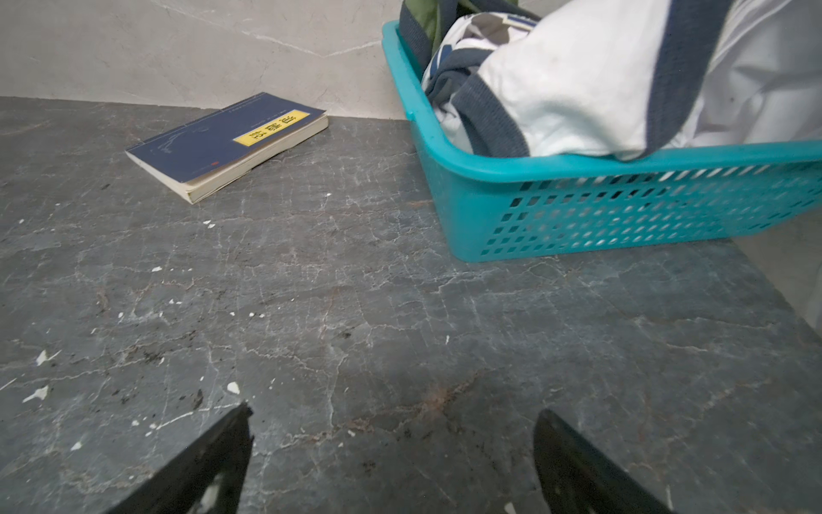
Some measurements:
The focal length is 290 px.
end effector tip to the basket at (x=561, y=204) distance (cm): 15.3
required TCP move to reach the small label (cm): 12.4 left, then 6.9 up, then 31.8 forward
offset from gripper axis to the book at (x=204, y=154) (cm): 19.3 left, then 4.2 up
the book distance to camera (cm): 29.8
